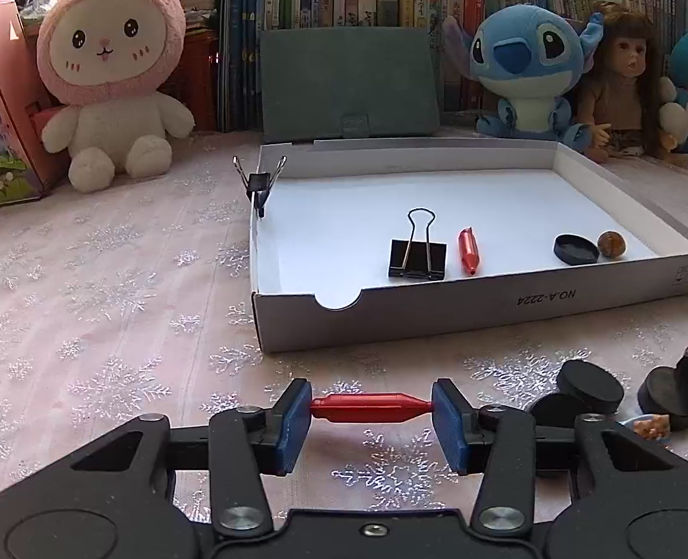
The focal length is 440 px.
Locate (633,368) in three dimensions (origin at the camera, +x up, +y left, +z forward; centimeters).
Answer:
(-4.7, -14.9, 19.1)

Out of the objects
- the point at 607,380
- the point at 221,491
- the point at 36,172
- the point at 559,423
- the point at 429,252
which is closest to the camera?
the point at 221,491

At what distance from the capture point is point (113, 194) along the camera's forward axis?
0.382m

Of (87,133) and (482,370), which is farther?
(87,133)

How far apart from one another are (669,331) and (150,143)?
471mm

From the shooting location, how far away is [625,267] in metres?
0.215

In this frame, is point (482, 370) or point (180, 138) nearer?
point (482, 370)

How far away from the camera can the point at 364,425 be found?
174 millimetres

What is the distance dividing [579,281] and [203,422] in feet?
0.649

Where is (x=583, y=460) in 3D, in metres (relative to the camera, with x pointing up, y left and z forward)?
(-0.037, -0.048, 0.075)

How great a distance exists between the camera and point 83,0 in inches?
12.40

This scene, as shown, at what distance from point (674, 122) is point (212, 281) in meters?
0.635

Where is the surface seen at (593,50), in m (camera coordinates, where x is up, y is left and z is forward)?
(0.290, -0.306, 0.437)

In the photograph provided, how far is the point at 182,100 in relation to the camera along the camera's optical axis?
1.677ft

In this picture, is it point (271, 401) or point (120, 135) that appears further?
point (120, 135)

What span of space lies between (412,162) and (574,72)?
10.15 inches

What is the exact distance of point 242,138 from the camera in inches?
20.25

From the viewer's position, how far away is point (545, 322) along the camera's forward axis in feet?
0.737

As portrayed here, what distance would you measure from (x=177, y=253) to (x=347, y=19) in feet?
1.405

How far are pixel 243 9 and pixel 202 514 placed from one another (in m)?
0.550

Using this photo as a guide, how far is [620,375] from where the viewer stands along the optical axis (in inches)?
7.40

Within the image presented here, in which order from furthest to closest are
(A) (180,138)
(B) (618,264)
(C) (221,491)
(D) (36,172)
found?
(A) (180,138) → (D) (36,172) → (B) (618,264) → (C) (221,491)

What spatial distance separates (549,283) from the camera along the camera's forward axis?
21.0 cm
